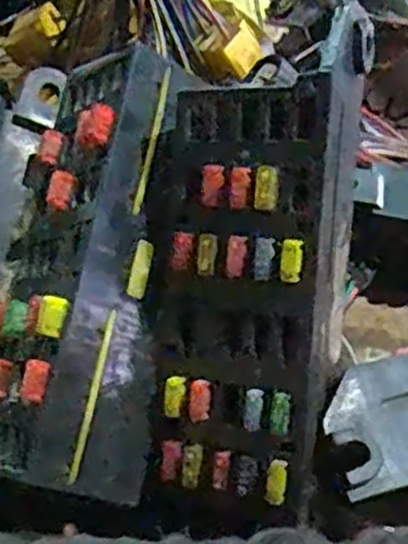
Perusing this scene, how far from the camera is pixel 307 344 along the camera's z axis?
205 millimetres

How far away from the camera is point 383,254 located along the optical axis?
325 millimetres

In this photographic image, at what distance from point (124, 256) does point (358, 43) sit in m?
0.09

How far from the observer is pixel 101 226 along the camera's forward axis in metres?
0.22

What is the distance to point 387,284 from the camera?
33.3cm

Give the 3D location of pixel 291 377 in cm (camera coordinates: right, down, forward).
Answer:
(2.4, 2.9, 20.7)

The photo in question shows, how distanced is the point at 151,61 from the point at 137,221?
0.165ft

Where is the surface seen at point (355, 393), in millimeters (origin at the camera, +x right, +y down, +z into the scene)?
(44, 36, 223)

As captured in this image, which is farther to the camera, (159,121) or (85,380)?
(159,121)

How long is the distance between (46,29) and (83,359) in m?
0.25

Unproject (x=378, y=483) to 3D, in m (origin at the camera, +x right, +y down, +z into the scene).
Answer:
(0.049, 0.059, 0.211)

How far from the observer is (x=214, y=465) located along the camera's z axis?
0.21 metres

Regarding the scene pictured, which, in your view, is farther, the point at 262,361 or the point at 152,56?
the point at 152,56

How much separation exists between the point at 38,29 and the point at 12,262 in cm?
19.9

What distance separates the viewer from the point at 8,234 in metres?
0.25

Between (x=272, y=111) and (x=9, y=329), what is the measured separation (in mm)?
102

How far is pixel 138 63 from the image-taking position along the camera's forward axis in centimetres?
22.8

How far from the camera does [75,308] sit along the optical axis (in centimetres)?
20.8

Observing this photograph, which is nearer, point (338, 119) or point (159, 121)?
point (338, 119)

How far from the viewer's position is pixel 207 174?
0.21 metres
